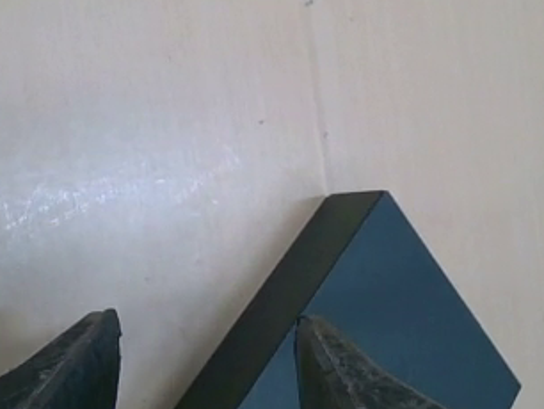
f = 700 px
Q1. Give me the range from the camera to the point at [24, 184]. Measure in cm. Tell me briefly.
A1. Along the camera's viewing axis, the point at [24, 184] is 16.6 cm out.

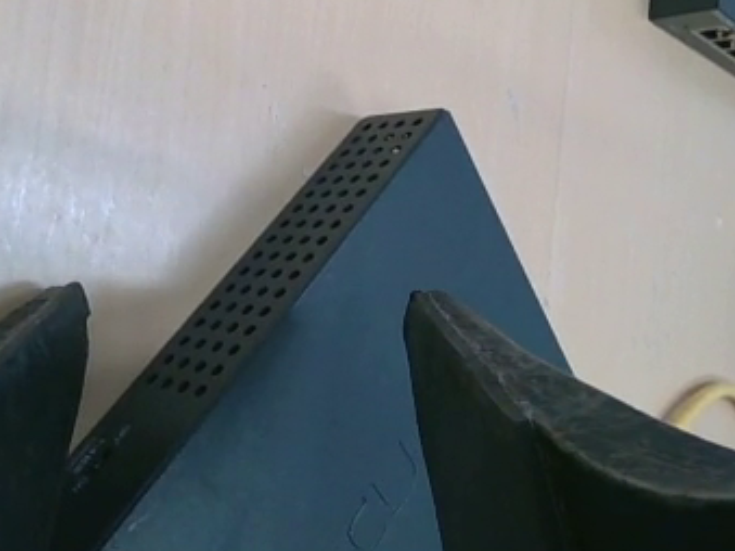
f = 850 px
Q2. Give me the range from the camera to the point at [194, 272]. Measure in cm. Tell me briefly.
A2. Along the camera's viewing axis, the point at [194, 272] is 16.9 cm out.

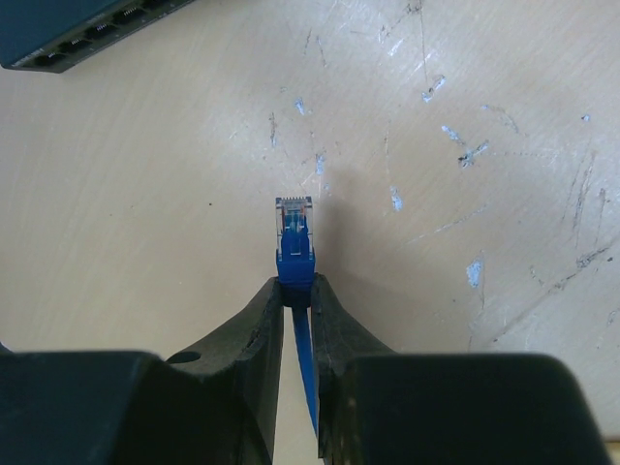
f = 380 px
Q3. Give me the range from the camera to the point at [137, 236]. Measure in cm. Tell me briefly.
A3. Along the camera's viewing axis, the point at [137, 236] is 18.4 cm out.

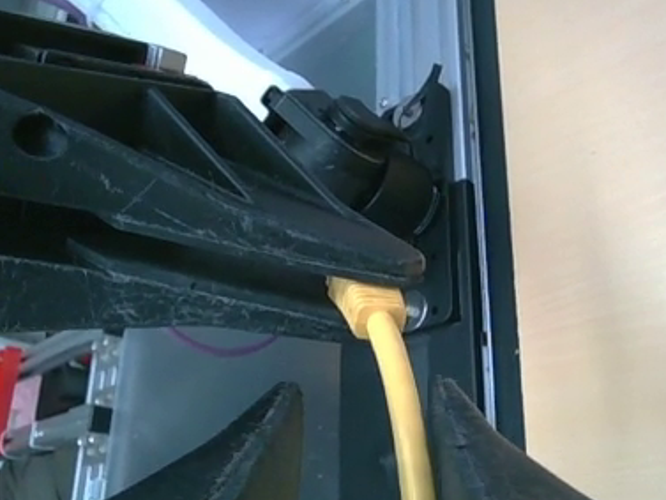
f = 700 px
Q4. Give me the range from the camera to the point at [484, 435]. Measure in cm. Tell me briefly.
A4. Along the camera's viewing axis, the point at [484, 435] is 10.4 cm out.

